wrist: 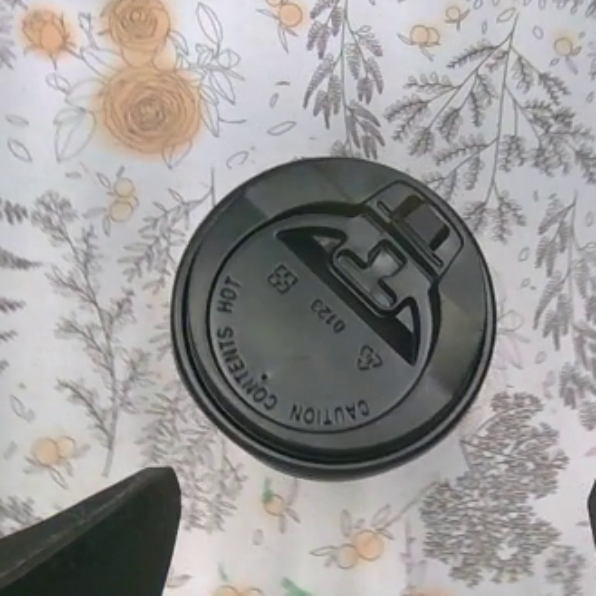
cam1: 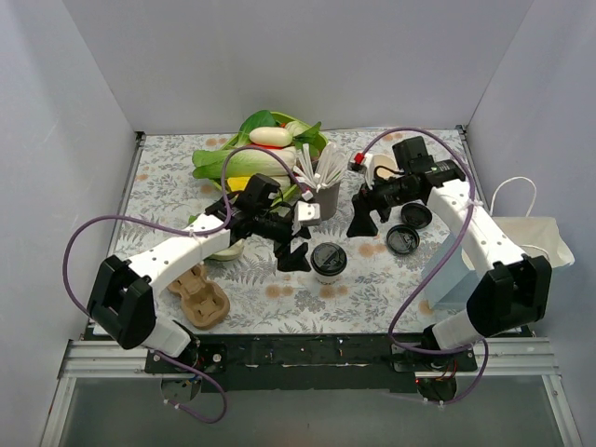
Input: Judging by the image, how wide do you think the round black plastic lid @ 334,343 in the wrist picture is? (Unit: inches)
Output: About 3.3 in.
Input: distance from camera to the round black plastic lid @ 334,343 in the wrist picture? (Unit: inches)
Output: About 7.3 in.
